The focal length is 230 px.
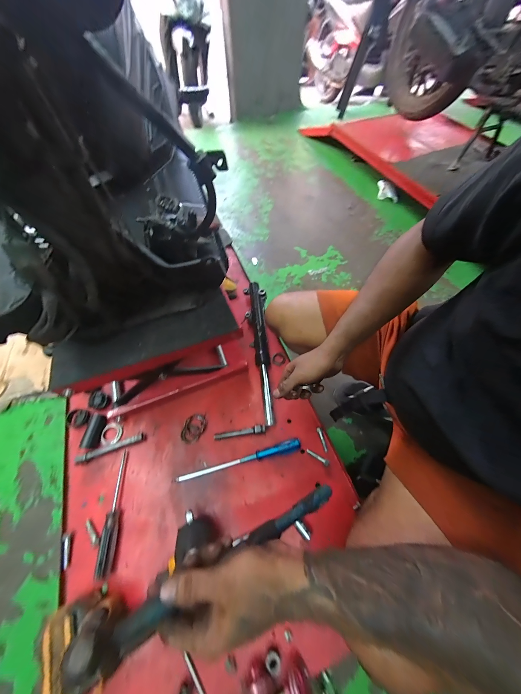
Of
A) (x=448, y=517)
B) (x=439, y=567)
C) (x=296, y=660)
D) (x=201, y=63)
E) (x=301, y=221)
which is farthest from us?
(x=201, y=63)

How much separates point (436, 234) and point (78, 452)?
77.4 centimetres

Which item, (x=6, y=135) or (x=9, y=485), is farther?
(x=9, y=485)

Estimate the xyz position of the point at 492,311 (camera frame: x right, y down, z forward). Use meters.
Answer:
(0.209, -0.033, 0.205)

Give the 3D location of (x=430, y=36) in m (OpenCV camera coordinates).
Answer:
(0.710, -1.295, 0.947)

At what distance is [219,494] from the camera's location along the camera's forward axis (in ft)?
1.61

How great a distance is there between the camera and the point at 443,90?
110.2cm

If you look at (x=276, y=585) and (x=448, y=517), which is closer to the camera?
(x=276, y=585)

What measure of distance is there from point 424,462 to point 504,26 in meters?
1.62

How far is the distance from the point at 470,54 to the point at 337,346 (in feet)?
4.97

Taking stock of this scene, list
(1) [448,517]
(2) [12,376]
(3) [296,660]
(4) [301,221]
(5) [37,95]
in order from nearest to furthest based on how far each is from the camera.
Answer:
1. (5) [37,95]
2. (1) [448,517]
3. (3) [296,660]
4. (2) [12,376]
5. (4) [301,221]

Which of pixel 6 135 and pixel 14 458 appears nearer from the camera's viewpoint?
pixel 6 135

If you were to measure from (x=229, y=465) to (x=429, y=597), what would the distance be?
38.3cm

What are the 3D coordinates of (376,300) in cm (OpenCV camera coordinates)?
(18.3, -7.3, 35.9)

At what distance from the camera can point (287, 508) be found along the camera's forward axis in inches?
19.16

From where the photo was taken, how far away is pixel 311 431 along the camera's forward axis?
22.07 inches

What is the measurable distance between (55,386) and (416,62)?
1.94 meters

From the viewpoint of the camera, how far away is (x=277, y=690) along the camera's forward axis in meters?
0.36

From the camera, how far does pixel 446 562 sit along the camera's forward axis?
23.2 cm

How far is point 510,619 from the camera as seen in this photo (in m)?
0.20

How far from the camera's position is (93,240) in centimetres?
29.3

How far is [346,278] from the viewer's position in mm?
1008

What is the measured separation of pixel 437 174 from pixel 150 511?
5.838 feet
